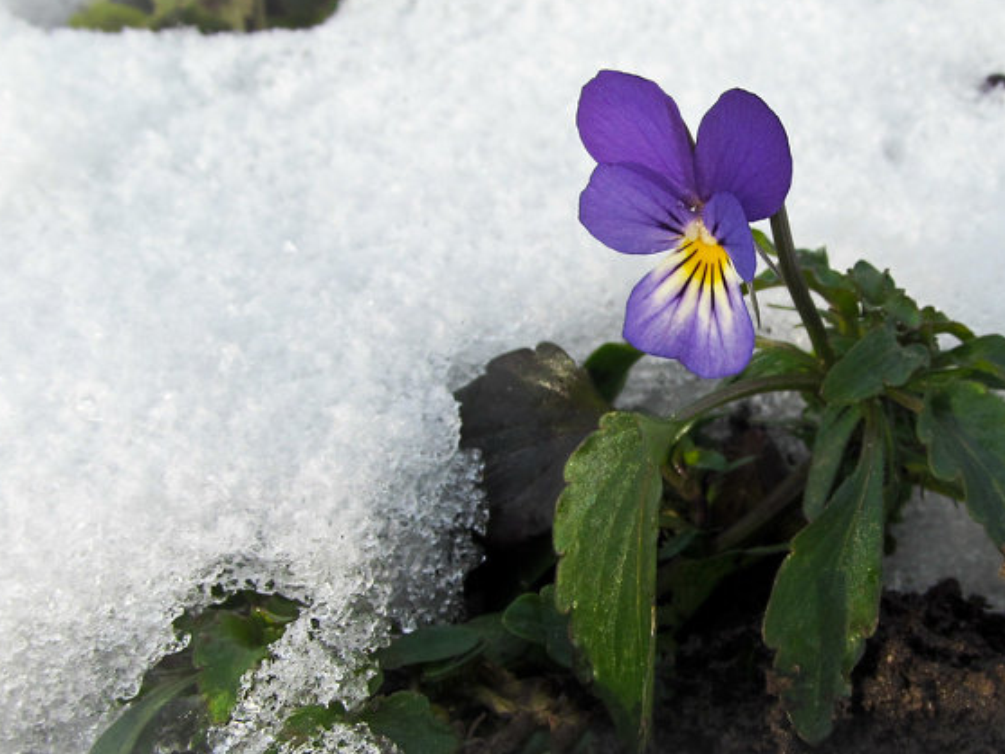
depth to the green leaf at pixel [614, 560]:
165 mm
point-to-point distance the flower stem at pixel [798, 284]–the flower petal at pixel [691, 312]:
15 mm
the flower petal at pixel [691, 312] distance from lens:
162 mm
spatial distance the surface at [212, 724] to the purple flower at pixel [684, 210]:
70 mm
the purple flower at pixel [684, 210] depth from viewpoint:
165 mm
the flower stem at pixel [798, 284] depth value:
172 mm
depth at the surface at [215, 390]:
187 mm
